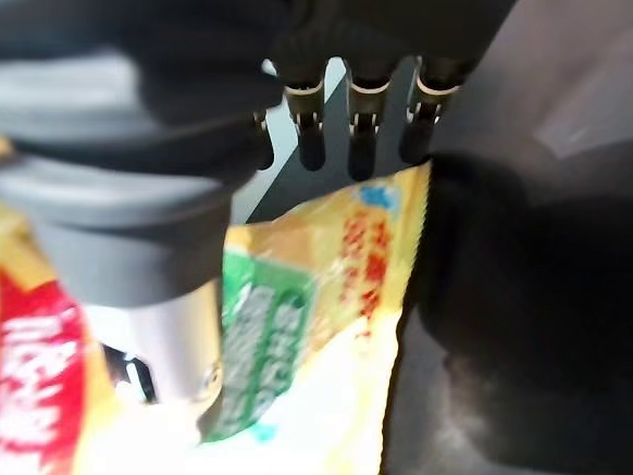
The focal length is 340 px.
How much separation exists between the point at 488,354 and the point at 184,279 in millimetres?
87

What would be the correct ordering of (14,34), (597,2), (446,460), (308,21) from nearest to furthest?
1. (14,34)
2. (308,21)
3. (446,460)
4. (597,2)

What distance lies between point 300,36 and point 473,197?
87mm

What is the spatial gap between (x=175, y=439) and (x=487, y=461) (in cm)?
8.2

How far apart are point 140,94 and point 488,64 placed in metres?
0.16

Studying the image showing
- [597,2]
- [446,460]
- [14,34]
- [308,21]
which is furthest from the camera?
[597,2]

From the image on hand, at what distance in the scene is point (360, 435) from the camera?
0.10 m

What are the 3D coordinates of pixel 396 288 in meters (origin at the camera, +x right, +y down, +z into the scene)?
(0.025, 0.016, 0.108)

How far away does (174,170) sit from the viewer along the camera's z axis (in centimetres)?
5.1

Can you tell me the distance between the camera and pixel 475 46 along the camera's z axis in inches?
3.07

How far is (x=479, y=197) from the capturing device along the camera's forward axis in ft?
0.41

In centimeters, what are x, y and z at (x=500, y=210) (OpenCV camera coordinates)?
(6.2, -0.9, 11.9)

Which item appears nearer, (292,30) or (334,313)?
(292,30)

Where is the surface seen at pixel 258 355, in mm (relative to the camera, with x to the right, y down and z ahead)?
(-17, 35, 100)

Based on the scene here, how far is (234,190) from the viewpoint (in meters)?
0.06

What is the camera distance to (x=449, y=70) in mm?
96

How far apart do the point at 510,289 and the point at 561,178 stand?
0.135 ft

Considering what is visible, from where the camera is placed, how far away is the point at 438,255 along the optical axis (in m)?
0.12

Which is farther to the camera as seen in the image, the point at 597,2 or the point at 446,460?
the point at 597,2

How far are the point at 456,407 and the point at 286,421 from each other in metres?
0.05

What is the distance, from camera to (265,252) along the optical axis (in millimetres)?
107

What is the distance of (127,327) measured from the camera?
62 mm

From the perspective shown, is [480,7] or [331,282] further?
[331,282]
